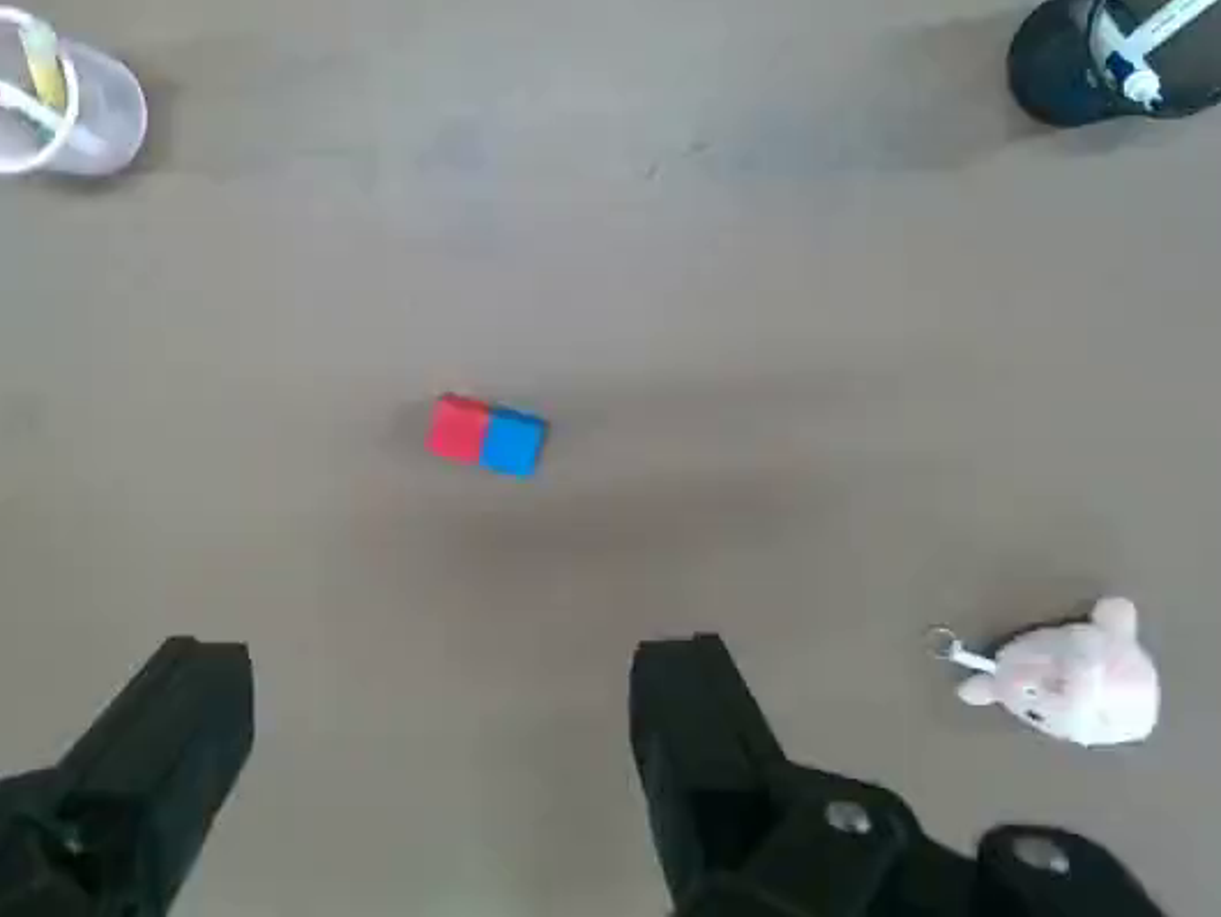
Question: What 3D move in camera directions (left/right, up/down, forward/back) takes the blue magnetic block near [514, 434] to the position of the red magnetic block near [459, 420]? (in centimetres)
Answer: 3.6 left, then 0.9 up, then 0.0 forward

Question: Is the blue magnetic block near [514, 434] more than 8 cm wide?
Answer: no

